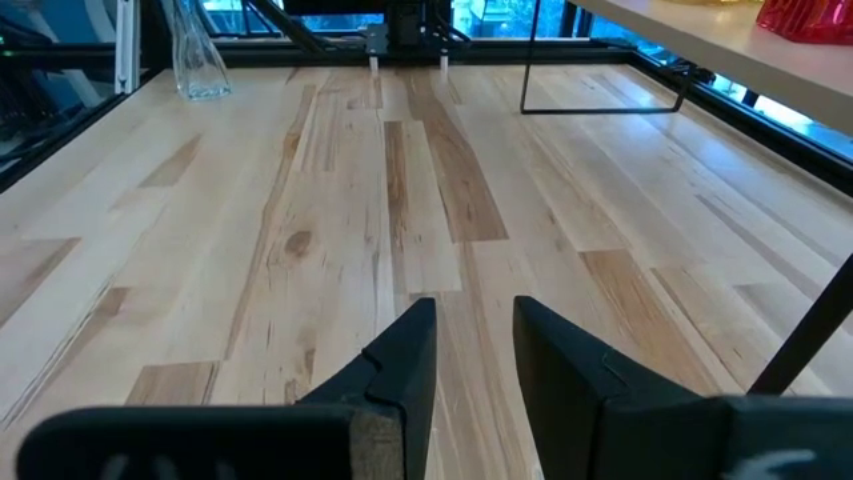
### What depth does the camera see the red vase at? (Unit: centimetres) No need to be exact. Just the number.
21

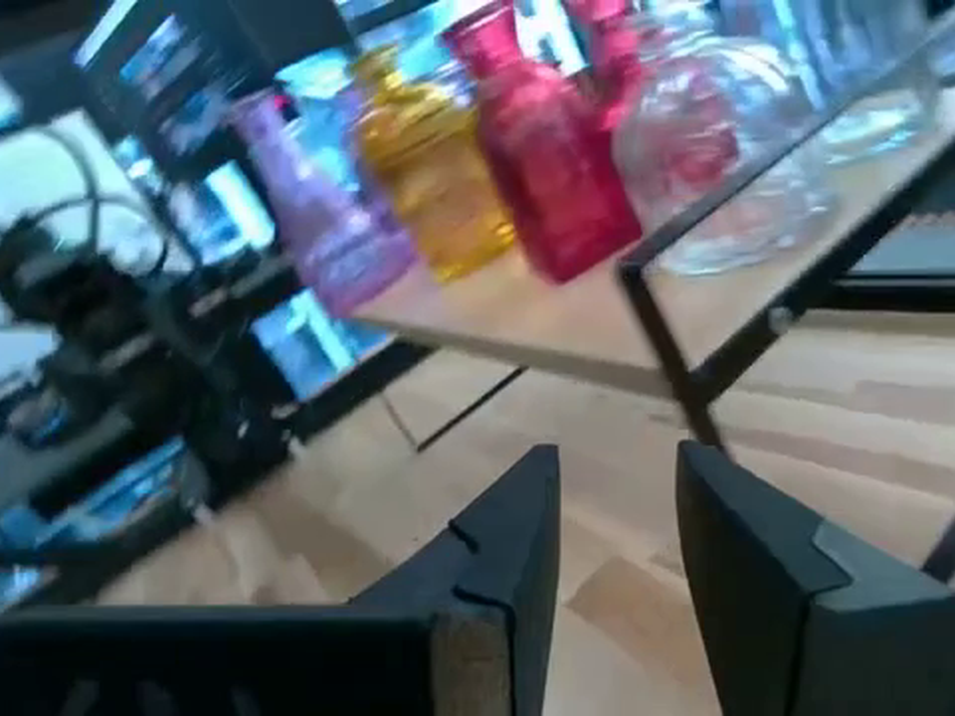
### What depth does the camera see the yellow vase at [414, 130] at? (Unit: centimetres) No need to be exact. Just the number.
36

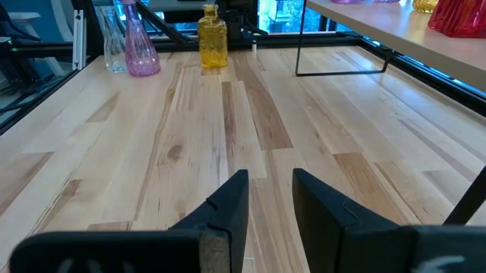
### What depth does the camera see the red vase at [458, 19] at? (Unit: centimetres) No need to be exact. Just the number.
21

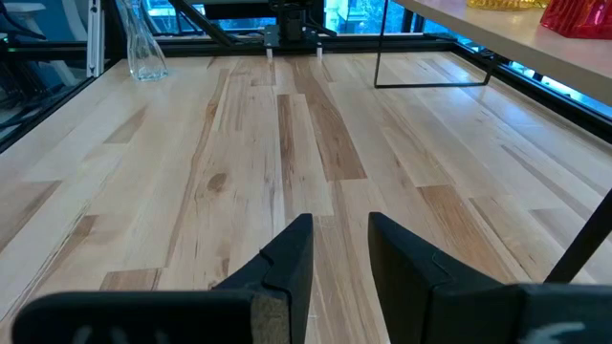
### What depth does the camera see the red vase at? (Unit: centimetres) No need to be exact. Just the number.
21

